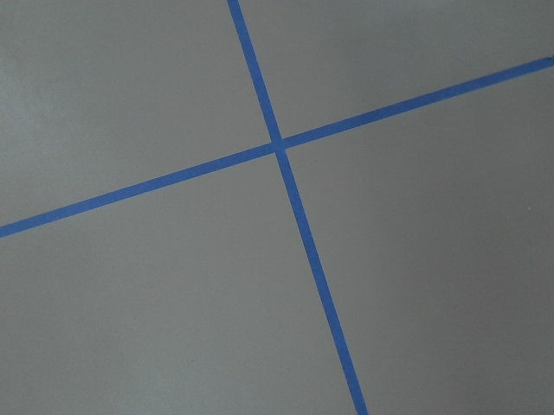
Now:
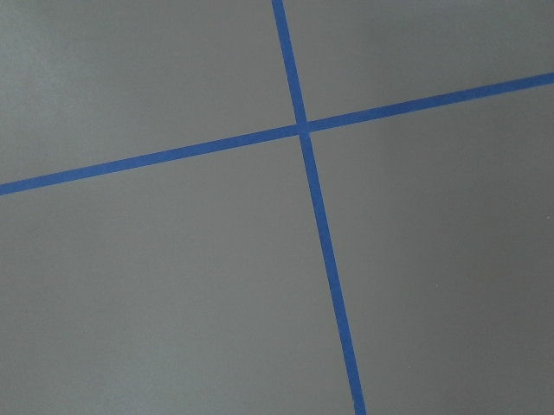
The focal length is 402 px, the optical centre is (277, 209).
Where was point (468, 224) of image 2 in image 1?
[450, 223]
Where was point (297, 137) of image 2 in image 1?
[273, 154]
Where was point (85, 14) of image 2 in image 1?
[53, 55]
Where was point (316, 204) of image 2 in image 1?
[299, 219]
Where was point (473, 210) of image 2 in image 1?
[454, 209]
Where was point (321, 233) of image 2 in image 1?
[307, 247]
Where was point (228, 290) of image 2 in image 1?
[221, 313]
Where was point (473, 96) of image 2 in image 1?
[442, 97]
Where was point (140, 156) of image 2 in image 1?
[121, 189]
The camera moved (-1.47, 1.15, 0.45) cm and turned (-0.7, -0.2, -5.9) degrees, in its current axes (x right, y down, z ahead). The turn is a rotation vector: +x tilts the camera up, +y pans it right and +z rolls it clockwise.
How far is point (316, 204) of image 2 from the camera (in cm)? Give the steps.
Match in image 1: (299, 219)
Lens distortion: small
With the camera's turn undone = (299, 219) rotated by (0.7, 0.2, 5.9) degrees = (300, 216)
Disparity in x = 300 - 316 = -16 px
Pixels from centre = 300 - 277 = 23 px
Depth = (focal length × move right - pixels from centre × move ahead) / disparity = (402 × (-1.47) - 23 × 0.45) / (-16) = (-590.94 - 10.35) / (-16) = -601.29 / (-16) = 37.6 cm
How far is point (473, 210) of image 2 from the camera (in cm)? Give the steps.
Match in image 1: (454, 209)
Lens distortion: small
With the camera's turn undone = (454, 209) rotated by (0.7, 0.2, 5.9) degrees = (455, 222)
Disparity in x = 455 - 473 = -18 px
Pixels from centre = 455 - 277 = 178 px
Depth = (focal length × move right - pixels from centre × move ahead) / disparity = (402 × (-1.47) - 178 × 0.45) / (-18) = (-590.94 - 80.1) / (-18) = -671.04 / (-18) = 37.3 cm
